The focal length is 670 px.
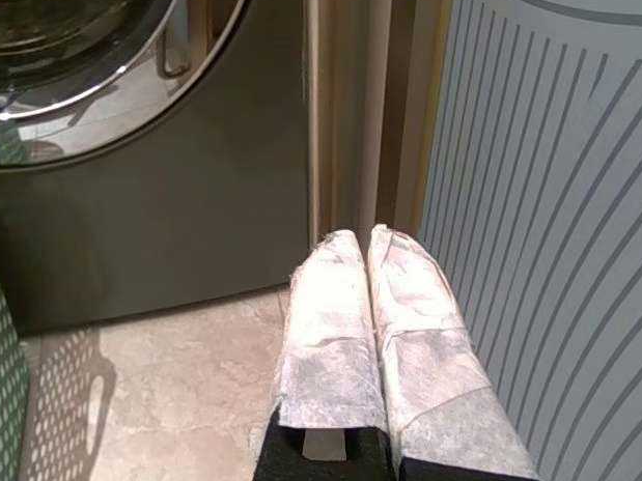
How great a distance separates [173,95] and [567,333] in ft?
1.73

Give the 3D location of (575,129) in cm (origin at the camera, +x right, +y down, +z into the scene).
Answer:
(8.6, -3.8, 23.0)

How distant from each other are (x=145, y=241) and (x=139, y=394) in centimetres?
19.5

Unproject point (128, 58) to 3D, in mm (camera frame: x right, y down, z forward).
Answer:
(-186, -174, 649)

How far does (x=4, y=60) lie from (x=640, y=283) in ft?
2.00

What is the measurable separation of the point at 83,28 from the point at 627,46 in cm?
54.9

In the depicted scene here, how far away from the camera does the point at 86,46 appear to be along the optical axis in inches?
25.19

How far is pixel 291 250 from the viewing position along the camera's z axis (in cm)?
89.8

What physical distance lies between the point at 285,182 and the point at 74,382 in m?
0.37

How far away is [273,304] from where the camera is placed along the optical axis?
0.94 metres

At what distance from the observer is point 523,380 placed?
0.977 ft

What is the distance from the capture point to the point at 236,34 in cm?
66.7

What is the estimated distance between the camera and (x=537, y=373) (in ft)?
0.93

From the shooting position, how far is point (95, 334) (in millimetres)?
896

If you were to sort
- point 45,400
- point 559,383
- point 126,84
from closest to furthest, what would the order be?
point 559,383 < point 126,84 < point 45,400

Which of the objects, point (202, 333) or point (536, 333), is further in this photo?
point (202, 333)

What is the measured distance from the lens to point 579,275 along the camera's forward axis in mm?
240

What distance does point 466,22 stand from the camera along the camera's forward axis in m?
0.30

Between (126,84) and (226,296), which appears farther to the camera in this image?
(226,296)

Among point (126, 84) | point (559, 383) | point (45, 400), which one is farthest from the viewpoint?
point (45, 400)

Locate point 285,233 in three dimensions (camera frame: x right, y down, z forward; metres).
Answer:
(-0.047, -0.009, 0.874)

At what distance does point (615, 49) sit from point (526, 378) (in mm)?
149

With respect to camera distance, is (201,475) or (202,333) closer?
(201,475)
